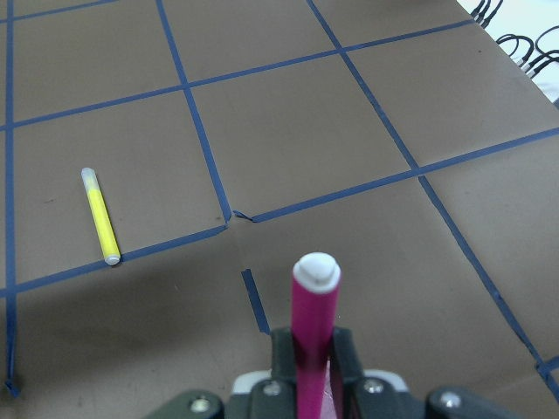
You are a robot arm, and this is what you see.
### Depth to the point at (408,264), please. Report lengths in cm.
44.0 centimeters

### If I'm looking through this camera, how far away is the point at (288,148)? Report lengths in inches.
20.5 inches

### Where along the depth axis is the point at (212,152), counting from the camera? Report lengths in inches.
20.3 inches

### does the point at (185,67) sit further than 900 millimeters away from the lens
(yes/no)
No

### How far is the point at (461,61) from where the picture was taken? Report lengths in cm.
60.6 centimeters

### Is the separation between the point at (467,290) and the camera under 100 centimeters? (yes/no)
Yes

